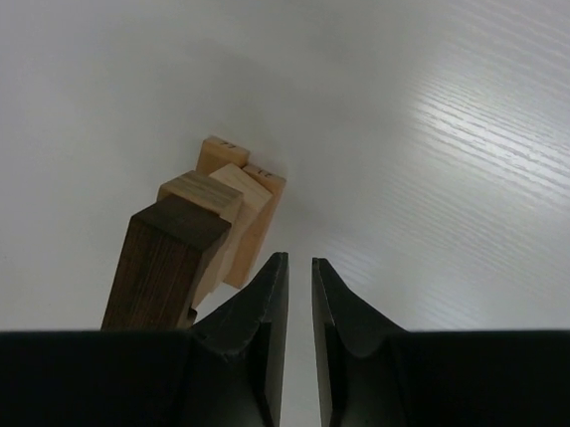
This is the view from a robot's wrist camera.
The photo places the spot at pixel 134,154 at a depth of twenty-five centimetres.
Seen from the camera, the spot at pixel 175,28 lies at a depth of twenty-two centimetres.
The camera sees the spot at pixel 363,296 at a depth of twenty-four centimetres.
